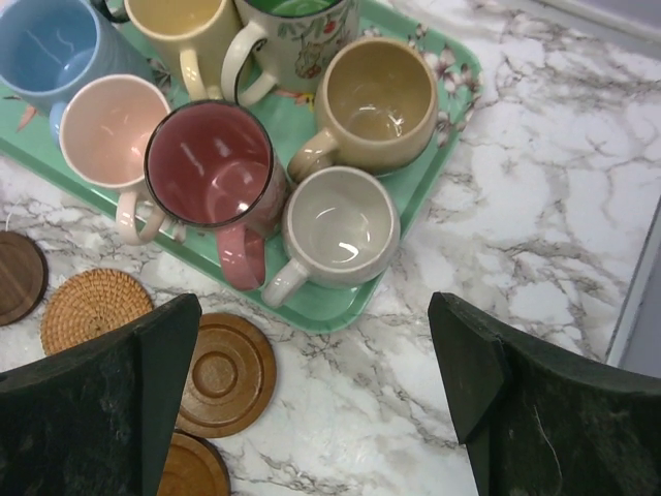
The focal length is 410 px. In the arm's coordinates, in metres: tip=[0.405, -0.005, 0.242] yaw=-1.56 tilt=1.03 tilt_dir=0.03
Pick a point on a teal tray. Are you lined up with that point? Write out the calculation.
Teal tray: at (320, 310)
Spot straight below the gripper: (328, 306)
Error right in the picture ≈ -0.006 m
Error up in the picture ≈ -0.004 m
Picture right, in the arm's axes = (cos(yaw), sin(yaw)) = (cos(-1.56), sin(-1.56)) = (0.011, -1.000)
Picture up, in the arm's axes = (-sin(yaw), cos(yaw)) = (1.000, 0.011)
Move = error right × picture right + error up × picture up = -0.006 × (0.011, -1.000) + (-0.004) × (1.000, 0.011) = (-0.004, 0.006) m
New position = tip + move = (0.405, -0.005) + (-0.004, 0.006) = (0.401, 0.001) m
Length of the move = √((-0.004)² + 0.006²) = 0.007 m
Lined up (within 0.02 m)? 0.007 < 0.02, so yes
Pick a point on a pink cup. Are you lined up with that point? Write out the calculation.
Pink cup: at (214, 173)
Spot straight below the gripper: (328, 306)
Error right in the picture ≈ -0.101 m
Error up in the picture ≈ 0.119 m
Picture right, in the arm's axes = (cos(yaw), sin(yaw)) = (cos(-1.56), sin(-1.56)) = (0.011, -1.000)
Picture up, in the arm's axes = (-sin(yaw), cos(yaw)) = (1.000, 0.011)
Move = error right × picture right + error up × picture up = -0.101 × (0.011, -1.000) + 0.119 × (1.000, 0.011) = (0.118, 0.102) m
New position = tip + move = (0.405, -0.005) + (0.118, 0.102) = (0.523, 0.097) m
Length of the move = √(0.118² + 0.102²) = 0.156 m
Lined up (within 0.02 m)? 0.156 ≥ 0.02, so no
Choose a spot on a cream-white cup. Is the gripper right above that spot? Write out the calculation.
Cream-white cup: at (341, 219)
Spot straight below the gripper: (328, 306)
Error right in the picture ≈ 0.013 m
Error up in the picture ≈ 0.078 m
Picture right, in the arm's axes = (cos(yaw), sin(yaw)) = (cos(-1.56), sin(-1.56)) = (0.011, -1.000)
Picture up, in the arm's axes = (-sin(yaw), cos(yaw)) = (1.000, 0.011)
Move = error right × picture right + error up × picture up = 0.013 × (0.011, -1.000) + 0.078 × (1.000, 0.011) = (0.078, -0.012) m
New position = tip + move = (0.405, -0.005) + (0.078, -0.012) = (0.483, -0.017) m
Length of the move = √(0.078² + (-0.012)²) = 0.079 m
Lined up (within 0.02 m)? 0.079 ≥ 0.02, so no
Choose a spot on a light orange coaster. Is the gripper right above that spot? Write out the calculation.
Light orange coaster: at (99, 300)
Spot straight below the gripper: (328, 306)
Error right in the picture ≈ -0.213 m
Error up in the picture ≈ 0.007 m
Picture right, in the arm's axes = (cos(yaw), sin(yaw)) = (cos(-1.56), sin(-1.56)) = (0.011, -1.000)
Picture up, in the arm's axes = (-sin(yaw), cos(yaw)) = (1.000, 0.011)
Move = error right × picture right + error up × picture up = -0.213 × (0.011, -1.000) + 0.007 × (1.000, 0.011) = (0.005, 0.213) m
New position = tip + move = (0.405, -0.005) + (0.005, 0.213) = (0.410, 0.208) m
Length of the move = √(0.005² + 0.213²) = 0.213 m
Lined up (within 0.02 m)? 0.213 ≥ 0.02, so no
